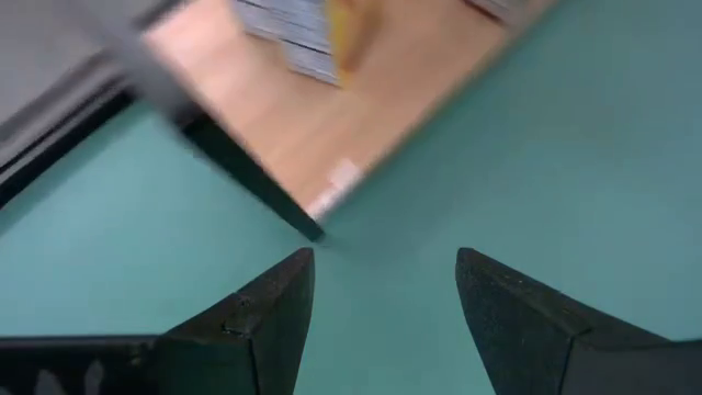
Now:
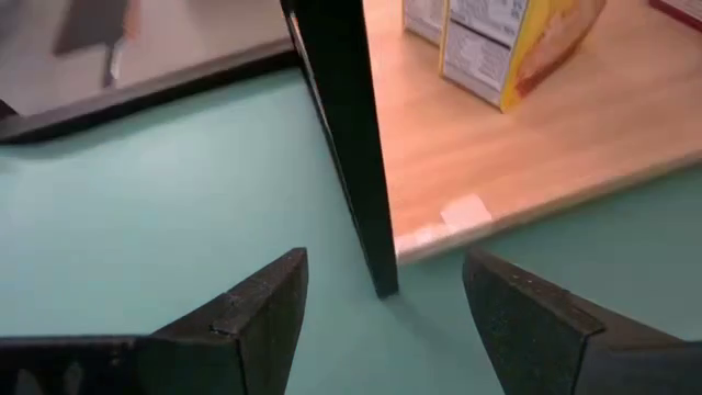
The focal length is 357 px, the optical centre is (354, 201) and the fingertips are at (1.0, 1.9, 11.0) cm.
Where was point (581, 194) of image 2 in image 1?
[412, 130]
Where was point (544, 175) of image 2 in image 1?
[384, 126]
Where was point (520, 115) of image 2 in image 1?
[356, 87]
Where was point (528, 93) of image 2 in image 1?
[356, 67]
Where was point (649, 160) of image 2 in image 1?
[442, 90]
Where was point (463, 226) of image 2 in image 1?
[345, 182]
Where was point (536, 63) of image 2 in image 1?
[348, 46]
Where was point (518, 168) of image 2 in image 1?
[366, 128]
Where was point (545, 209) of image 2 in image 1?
[393, 148]
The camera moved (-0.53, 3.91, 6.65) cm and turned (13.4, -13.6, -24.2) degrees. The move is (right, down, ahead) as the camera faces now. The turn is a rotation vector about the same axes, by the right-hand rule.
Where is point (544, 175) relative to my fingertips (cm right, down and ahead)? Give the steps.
Match in image 1: (384, 126)
Lens distortion: small
Corrected for the turn = (384, 126) rotated by (-13.4, 13.6, 24.2) degrees = (481, 245)
Parallax in y = 245 − 175 = 70 px
Pixels from centre = 245 − 201 = 44 px
Depth = (focal length × move down − pixels from centre × move ahead) / parallax = (357 × 3.91 − 44 × 6.65) / 70 = (1395.87 − 292.6) / 70 = 1103.27 / 70 = 15.8 cm
Right of the camera = (x − centre x) × depth / focal length = (544 − 354) × 15.8 / 357 = 8.4 cm
Down from the camera = (y − centre y) × depth / focal length = (175 − 201) × 15.8 / 357 = -1.2 cm
Offset = (right, down, depth) − fingertips = (8.4, -1.2, 15.8) − (1.0, 1.9, 11.0) = (7.4, -3.1, 4.8) cm
Between the fingers? no
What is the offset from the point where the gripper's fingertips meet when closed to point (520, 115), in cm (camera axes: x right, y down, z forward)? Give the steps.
Match in image 1: (356, 87)
Lens distortion: small
Corrected for the turn = (356, 87) rotated by (-13.4, 13.6, 24.2) degrees = (468, 198)
Parallax in y = 198 − 115 = 83 px
Pixels from centre = 198 − 201 = -3 px
Depth = (focal length × move down − pixels from centre × move ahead) / parallax = (357 × 3.91 − (-3) × 6.65) / 83 = (1395.87 − (-19.95)) / 83 = 1415.82 / 83 = 17.1 cm
Right of the camera = (x − centre x) × depth / focal length = (520 − 354) × 17.1 / 357 = 8.0 cm
Down from the camera = (y − centre y) × depth / focal length = (115 − 201) × 17.1 / 357 = -4.1 cm
Offset = (right, down, depth) − fingertips = (8.0, -4.1, 17.1) − (1.0, 1.9, 11.0) = (7.0, -6.0, 6.1) cm
Between the fingers? no
